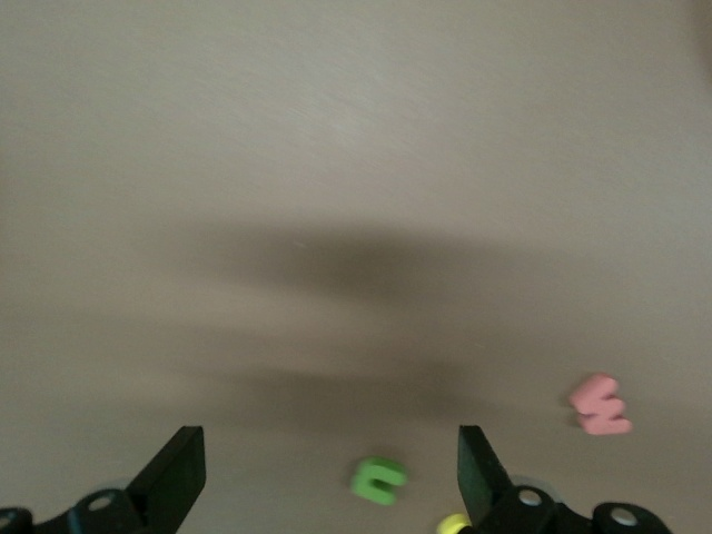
* **the point at <303, 434> distance from viewpoint:** 24 cm
* **the point at <363, 280> distance from viewpoint:** 22 cm
* **the point at <656, 132> z distance from camera:** 21 cm
* **the point at <227, 372> z distance from camera:** 23 cm
* **closest to lens, the point at <418, 73> or the point at <107, 437>:** the point at <418, 73>
* **the point at <640, 372> depth (from camera):** 24 cm
* **the point at <418, 73> distance from the point at <107, 437>:** 26 cm
